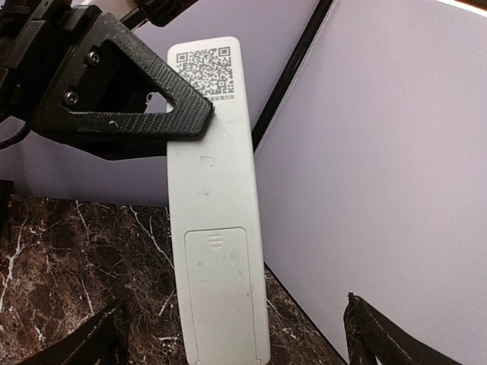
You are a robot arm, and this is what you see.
What is the remaining forward travel for the fingers to reach the white remote control seen at column 214, row 207 (inches)? No need to be exact. Write numbers in words.

One inch

